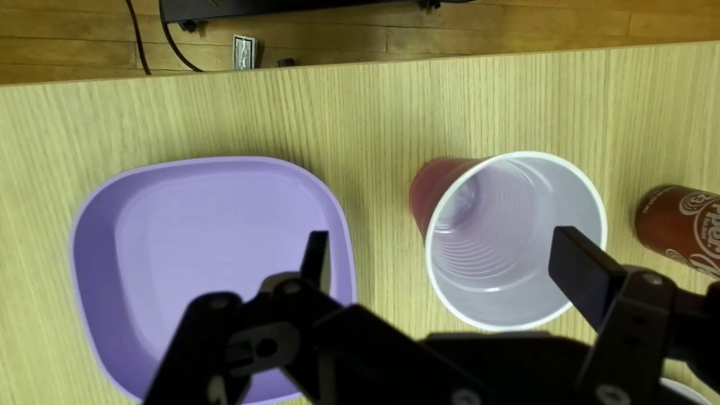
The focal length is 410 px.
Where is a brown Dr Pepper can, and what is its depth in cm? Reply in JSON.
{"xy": [678, 210], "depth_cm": 29.9}
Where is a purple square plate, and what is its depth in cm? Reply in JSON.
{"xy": [191, 226], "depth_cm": 29.8}
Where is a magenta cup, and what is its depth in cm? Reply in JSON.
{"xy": [491, 203], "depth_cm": 29.2}
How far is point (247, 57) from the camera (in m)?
0.934
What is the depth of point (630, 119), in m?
0.319
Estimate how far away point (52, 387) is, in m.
0.315
